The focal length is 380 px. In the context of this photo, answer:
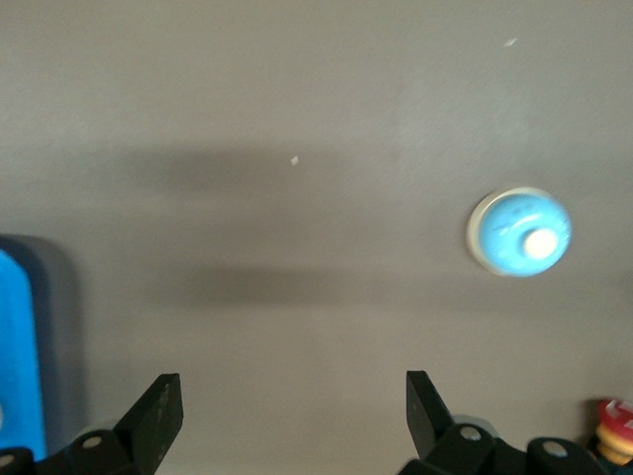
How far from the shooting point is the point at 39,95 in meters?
0.271

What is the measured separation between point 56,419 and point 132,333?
4.39 inches

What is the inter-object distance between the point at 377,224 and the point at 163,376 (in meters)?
0.188

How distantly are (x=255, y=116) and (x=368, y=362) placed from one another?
0.211 m

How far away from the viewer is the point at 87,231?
0.293 m

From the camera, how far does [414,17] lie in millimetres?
256

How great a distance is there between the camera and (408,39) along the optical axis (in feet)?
0.849

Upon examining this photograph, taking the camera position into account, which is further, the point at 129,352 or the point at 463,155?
the point at 129,352

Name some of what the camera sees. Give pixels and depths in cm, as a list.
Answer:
- blue bell [519, 232]: 25.1 cm

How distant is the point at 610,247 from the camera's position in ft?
0.945

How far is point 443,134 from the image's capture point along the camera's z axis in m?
0.272

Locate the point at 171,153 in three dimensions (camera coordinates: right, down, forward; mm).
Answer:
(-108, -62, 279)

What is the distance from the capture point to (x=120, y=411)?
32.8 centimetres

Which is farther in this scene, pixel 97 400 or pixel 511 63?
pixel 97 400

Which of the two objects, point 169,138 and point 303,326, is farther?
point 303,326

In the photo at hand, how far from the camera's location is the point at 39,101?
0.272 m

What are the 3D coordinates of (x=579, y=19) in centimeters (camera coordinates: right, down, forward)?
(17.4, -14.7, 25.4)

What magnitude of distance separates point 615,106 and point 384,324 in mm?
227
